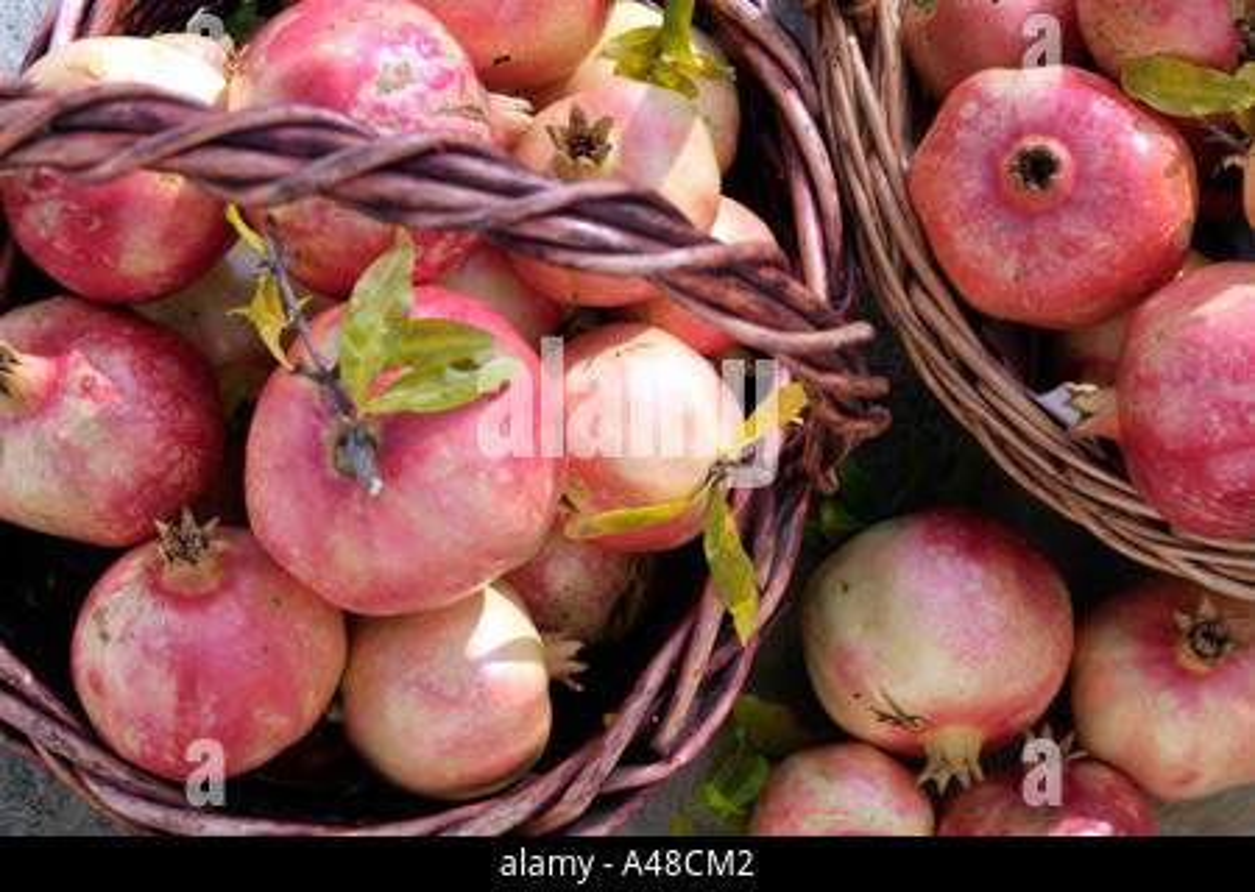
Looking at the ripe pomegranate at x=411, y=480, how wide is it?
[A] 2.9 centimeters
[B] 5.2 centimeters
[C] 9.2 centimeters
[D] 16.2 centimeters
C
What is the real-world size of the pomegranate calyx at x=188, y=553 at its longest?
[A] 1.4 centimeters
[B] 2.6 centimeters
B
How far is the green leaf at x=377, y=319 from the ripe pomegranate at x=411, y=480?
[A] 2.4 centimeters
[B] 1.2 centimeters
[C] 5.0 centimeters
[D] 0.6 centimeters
C
